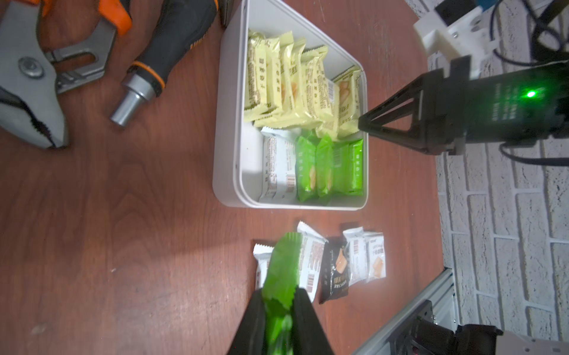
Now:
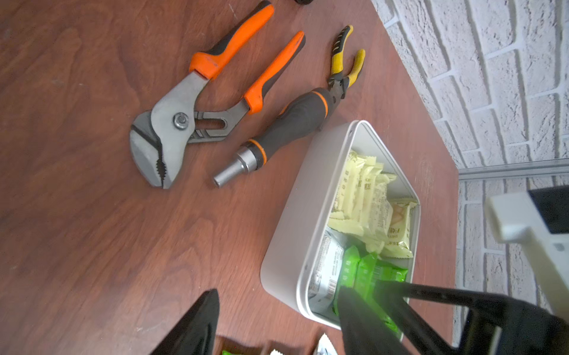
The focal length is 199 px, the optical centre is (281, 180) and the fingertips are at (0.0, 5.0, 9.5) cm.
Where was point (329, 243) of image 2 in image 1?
[275, 143]
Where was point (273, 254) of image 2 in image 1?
[217, 171]
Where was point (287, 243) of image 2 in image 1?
[222, 155]
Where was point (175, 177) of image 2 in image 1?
[64, 131]
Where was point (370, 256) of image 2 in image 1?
[323, 141]
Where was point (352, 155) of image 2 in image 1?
[259, 38]
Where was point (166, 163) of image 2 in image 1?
[43, 120]
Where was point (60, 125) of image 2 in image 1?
out of view
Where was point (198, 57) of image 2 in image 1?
out of view
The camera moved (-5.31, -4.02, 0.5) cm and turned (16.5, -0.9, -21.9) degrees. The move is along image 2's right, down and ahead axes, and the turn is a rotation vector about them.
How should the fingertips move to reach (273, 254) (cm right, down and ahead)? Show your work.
Same point in image 1: (217, 171)
Lens distortion: small
Without the rotation = (217, 171) rotated by (-16.5, 0.9, 21.9) degrees = (217, 204)
Parallax in x = 217 - 273 = -56 px
Pixels from centre = 217 - 281 = -64 px
Depth = (focal length * move right - pixels from centre * move ahead) / parallax = (199 * (-5.31) - (-64) * 0.5) / (-56) = (-1056.69 - (-32)) / (-56) = -1024.69 / (-56) = 18.3 cm
Right of the camera: about -0.7 cm
Down from the camera: about 6.4 cm
Offset = (right, down, depth) - fingertips = (-0.7, 6.4, 18.3) - (0.0, 5.0, 9.5) = (-0.7, 1.4, 8.8) cm
Between the fingers? no
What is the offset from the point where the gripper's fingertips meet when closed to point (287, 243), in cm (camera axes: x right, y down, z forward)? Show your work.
Same point in image 1: (222, 155)
Lens distortion: small
Without the rotation = (222, 155) rotated by (-16.5, 0.9, 21.9) degrees = (228, 192)
Parallax in x = 228 - 287 = -59 px
Pixels from centre = 228 - 281 = -53 px
Depth = (focal length * move right - pixels from centre * move ahead) / parallax = (199 * (-5.31) - (-53) * 0.5) / (-59) = (-1056.69 - (-26.5)) / (-59) = -1030.19 / (-59) = 17.5 cm
Right of the camera: about 0.5 cm
Down from the camera: about 5.2 cm
Offset = (right, down, depth) - fingertips = (0.5, 5.2, 17.5) - (0.0, 5.0, 9.5) = (0.5, 0.2, 8.0) cm
Between the fingers? no
